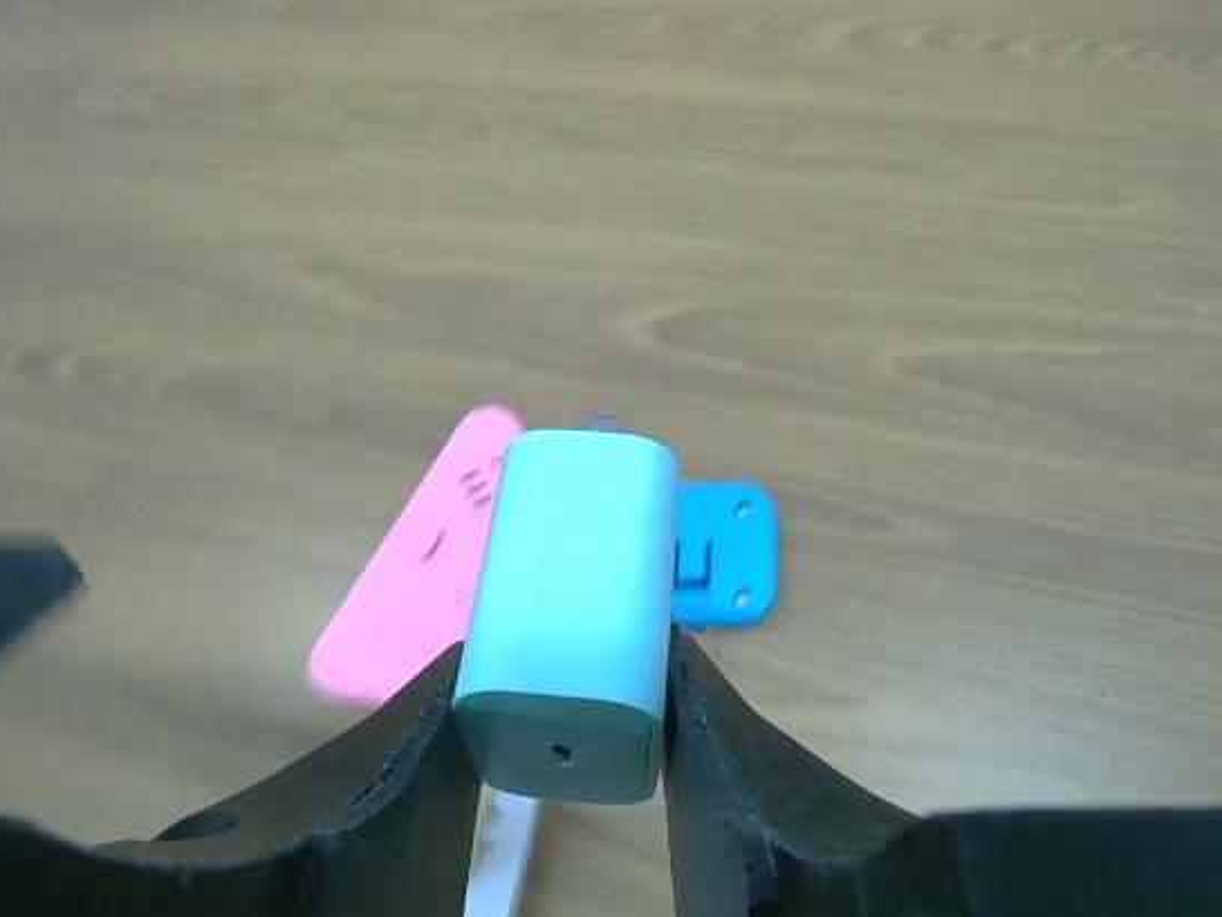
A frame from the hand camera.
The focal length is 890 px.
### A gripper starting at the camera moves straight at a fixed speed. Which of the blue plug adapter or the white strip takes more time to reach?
the white strip

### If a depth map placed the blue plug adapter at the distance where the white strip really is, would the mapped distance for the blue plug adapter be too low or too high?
too high

